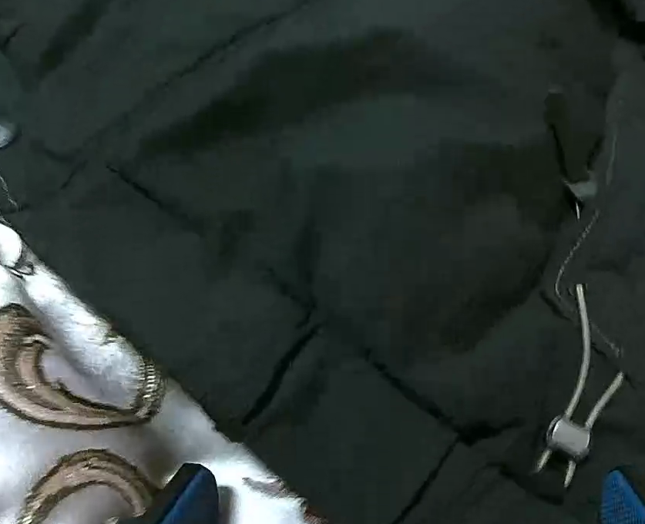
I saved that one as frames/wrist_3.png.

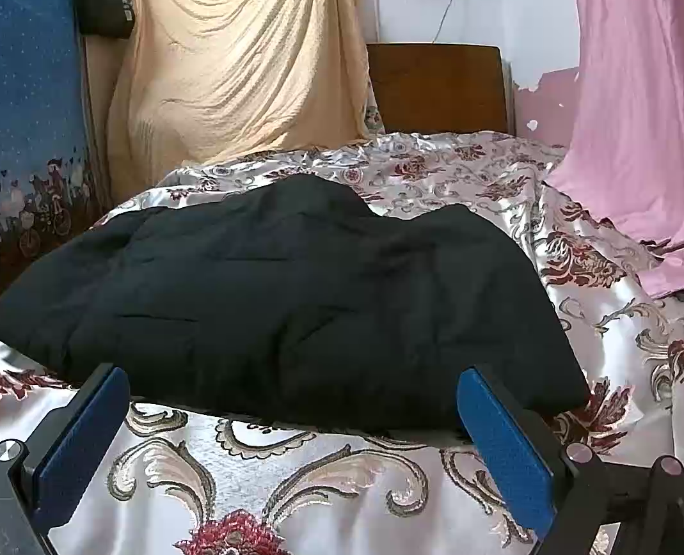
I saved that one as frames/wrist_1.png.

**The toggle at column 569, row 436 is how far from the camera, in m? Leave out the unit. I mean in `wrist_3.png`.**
0.100

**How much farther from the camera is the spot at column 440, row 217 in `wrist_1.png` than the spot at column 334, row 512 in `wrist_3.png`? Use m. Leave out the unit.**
0.329

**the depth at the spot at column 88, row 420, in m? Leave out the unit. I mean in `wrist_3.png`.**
0.104

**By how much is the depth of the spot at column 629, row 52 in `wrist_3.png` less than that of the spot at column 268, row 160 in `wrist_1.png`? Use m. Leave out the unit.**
0.989

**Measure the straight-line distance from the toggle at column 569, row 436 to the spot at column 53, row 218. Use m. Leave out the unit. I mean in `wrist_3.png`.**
0.166

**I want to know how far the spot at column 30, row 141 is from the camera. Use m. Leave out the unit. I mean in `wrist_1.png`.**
0.865

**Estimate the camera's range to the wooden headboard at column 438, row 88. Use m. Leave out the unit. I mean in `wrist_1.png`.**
1.754

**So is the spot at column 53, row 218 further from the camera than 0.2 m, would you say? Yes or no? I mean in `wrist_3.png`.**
No.

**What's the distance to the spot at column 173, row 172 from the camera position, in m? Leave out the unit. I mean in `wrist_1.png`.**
0.957

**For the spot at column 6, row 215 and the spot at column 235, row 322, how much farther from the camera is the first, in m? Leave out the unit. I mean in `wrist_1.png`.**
0.534

